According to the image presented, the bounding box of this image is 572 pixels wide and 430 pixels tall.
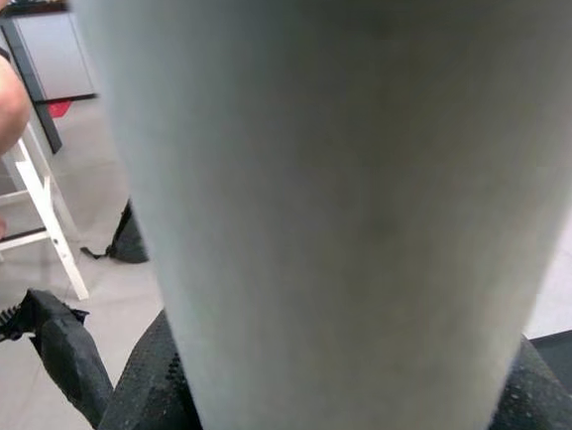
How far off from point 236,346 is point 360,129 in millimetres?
37

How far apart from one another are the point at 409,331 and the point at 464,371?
0.015m

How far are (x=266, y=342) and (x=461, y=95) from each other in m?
0.040

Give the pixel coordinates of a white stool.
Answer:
(45, 215)

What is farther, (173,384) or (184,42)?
(173,384)

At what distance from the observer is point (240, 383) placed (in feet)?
0.205

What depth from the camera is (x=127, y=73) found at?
0.047 metres

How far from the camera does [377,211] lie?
0.045 m

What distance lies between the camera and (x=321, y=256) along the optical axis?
49mm

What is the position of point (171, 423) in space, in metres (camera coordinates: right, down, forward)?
(-0.018, 0.033, 0.063)

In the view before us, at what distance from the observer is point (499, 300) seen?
0.056 metres

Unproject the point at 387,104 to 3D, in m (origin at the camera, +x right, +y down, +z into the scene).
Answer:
(0.010, -0.011, 0.040)

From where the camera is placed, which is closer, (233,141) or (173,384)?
(233,141)

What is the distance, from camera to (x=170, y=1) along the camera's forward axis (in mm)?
41

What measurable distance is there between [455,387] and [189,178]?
0.169 feet

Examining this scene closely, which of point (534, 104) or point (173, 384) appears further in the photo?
point (173, 384)

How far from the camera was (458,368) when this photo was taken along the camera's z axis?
2.41 inches

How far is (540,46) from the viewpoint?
0.133 ft
